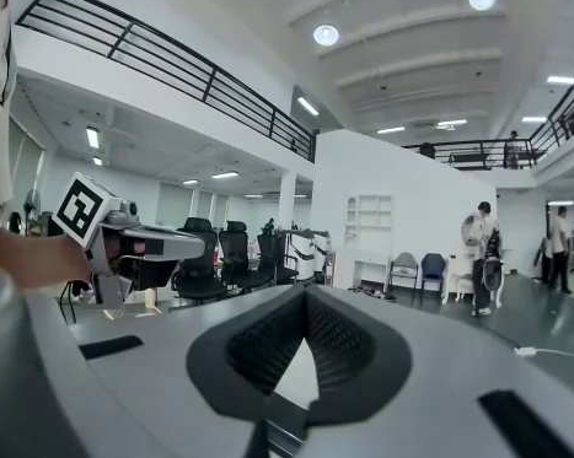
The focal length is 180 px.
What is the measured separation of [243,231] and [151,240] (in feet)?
8.525

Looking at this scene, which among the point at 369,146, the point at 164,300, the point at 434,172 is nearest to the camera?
the point at 164,300

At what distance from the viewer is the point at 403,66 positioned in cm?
351.6

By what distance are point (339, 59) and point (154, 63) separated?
5.125 m

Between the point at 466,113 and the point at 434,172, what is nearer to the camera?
the point at 434,172

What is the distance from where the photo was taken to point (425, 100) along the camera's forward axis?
451.1cm

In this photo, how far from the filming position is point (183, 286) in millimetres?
1874

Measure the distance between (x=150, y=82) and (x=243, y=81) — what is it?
2.008 metres

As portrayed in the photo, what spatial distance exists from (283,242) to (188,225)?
1675mm

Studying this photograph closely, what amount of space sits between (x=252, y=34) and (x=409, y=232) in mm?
5429

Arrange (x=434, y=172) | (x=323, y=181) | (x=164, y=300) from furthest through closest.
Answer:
1. (x=323, y=181)
2. (x=434, y=172)
3. (x=164, y=300)

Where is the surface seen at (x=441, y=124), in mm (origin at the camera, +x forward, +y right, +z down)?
(5076, 6045, -3880)

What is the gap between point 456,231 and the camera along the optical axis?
2610 mm

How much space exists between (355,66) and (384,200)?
457.2 centimetres

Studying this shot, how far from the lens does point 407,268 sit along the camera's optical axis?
3.050 m

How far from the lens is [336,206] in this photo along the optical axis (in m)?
4.042

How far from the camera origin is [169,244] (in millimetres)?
207

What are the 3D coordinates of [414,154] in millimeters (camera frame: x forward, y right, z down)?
(3024, 2571, -1440)

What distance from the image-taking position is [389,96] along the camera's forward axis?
4.962m

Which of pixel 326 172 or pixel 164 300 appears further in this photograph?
pixel 326 172

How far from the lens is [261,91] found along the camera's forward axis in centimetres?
341.3

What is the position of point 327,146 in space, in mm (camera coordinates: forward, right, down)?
(4286, 1011, -2060)

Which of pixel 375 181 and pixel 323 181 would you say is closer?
pixel 375 181
